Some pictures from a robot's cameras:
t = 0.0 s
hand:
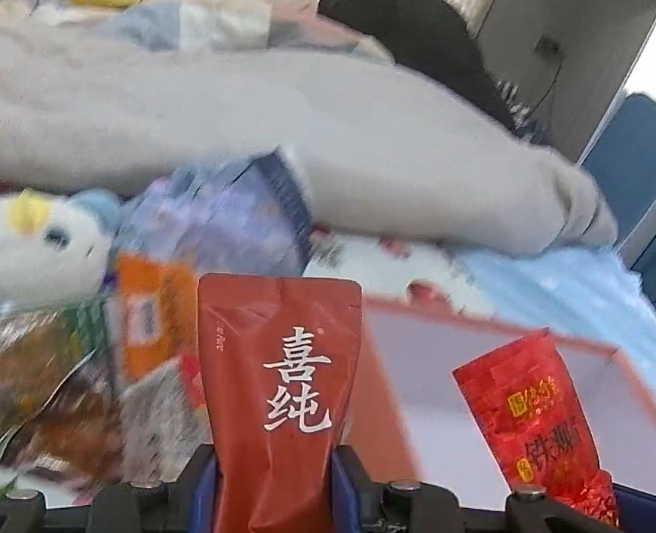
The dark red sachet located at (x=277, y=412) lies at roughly 0.148 metres from the camera.
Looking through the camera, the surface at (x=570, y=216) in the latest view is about 1.026 metres away.
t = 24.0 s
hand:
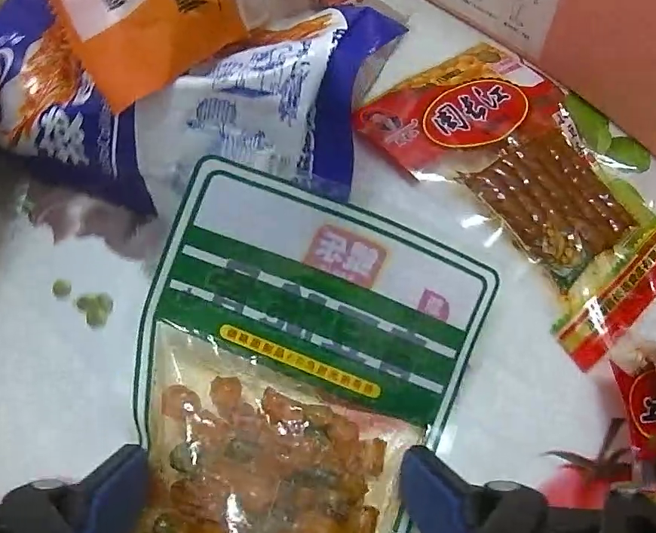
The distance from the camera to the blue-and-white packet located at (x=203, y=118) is 0.171 metres.
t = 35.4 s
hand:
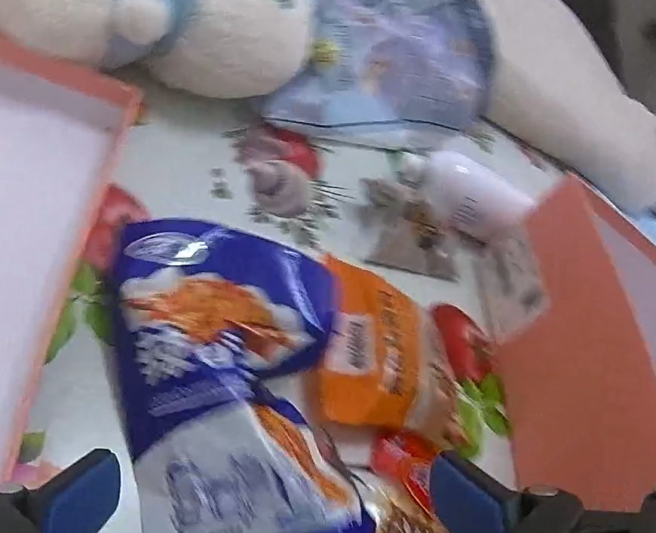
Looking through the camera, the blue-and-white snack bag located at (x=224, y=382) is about 0.210 metres away.
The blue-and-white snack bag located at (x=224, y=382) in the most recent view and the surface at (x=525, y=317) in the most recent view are 0.259 metres apart.
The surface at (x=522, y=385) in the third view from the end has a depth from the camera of 0.185 metres.
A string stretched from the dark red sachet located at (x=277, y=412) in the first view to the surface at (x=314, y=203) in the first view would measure 0.590 metres.
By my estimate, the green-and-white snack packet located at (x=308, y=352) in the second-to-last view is 0.167 metres from the camera.
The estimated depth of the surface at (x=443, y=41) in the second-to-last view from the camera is 0.264 metres.
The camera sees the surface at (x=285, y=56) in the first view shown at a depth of 0.964 metres.
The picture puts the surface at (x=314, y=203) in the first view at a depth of 0.725 metres.
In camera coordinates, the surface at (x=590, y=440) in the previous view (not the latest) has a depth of 0.168 metres.
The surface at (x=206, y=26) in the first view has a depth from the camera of 0.987 metres.
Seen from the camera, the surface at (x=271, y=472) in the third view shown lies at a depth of 0.197 metres.
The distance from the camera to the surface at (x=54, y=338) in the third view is 0.219 metres.
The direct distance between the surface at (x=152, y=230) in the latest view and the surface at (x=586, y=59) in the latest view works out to 0.893 metres.
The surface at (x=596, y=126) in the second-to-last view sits 0.244 metres from the camera.
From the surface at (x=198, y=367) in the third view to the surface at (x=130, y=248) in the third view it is 0.070 metres.
